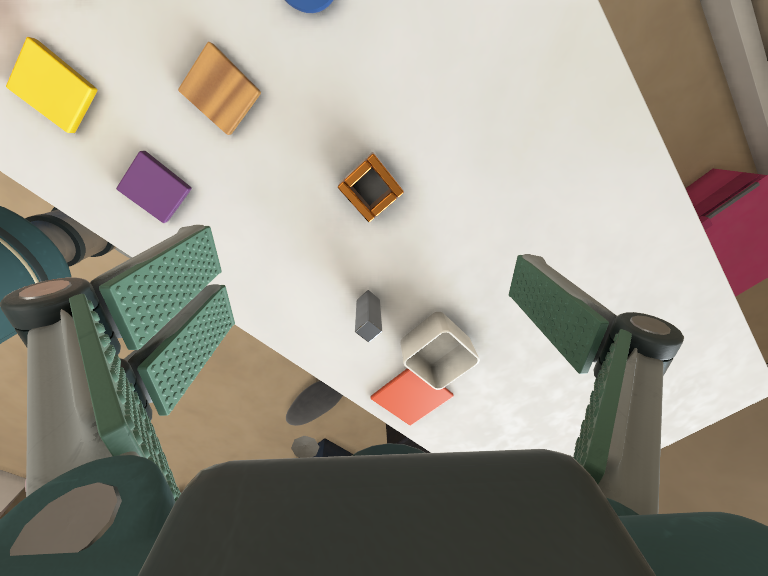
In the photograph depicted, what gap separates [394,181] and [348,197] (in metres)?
0.052

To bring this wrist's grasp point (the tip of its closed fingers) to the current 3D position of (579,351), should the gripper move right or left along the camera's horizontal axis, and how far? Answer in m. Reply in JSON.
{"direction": "right", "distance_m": 0.087}

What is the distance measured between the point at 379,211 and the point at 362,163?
5.3 cm

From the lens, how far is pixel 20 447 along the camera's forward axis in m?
1.858

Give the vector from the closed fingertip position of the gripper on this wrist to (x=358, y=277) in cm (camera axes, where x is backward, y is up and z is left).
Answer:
(-23.2, 0.8, 2.7)

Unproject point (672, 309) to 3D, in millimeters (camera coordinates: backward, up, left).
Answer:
(-459, -32, -430)

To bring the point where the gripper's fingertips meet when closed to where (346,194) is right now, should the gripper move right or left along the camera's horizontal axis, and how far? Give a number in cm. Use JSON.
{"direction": "left", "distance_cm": 3.3}

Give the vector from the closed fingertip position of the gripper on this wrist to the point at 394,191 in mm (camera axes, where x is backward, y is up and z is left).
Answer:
(-157, 98, -18)

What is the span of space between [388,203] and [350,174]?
0.050m

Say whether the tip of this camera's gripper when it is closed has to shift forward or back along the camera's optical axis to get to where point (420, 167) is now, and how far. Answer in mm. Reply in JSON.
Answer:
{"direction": "forward", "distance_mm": 172}

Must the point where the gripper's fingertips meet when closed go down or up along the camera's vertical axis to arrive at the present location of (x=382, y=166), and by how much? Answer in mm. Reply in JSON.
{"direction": "up", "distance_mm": 120}

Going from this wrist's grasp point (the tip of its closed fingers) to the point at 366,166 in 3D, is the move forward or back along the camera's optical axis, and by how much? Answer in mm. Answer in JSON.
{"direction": "forward", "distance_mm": 144}

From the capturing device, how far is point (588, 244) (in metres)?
0.402

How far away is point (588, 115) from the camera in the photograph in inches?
13.03

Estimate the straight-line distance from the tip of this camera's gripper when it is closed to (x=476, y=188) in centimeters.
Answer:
24.5

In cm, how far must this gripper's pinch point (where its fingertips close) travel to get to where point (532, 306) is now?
8.7

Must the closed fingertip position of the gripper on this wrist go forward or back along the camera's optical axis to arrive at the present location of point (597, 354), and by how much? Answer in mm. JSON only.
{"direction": "back", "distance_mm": 47}

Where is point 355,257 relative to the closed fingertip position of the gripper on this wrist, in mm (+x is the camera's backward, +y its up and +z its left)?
(-219, 33, 29)

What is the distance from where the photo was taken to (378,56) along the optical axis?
11.72 inches

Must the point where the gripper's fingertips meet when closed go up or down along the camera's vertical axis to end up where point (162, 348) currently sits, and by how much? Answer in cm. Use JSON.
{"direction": "down", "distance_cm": 3.1}
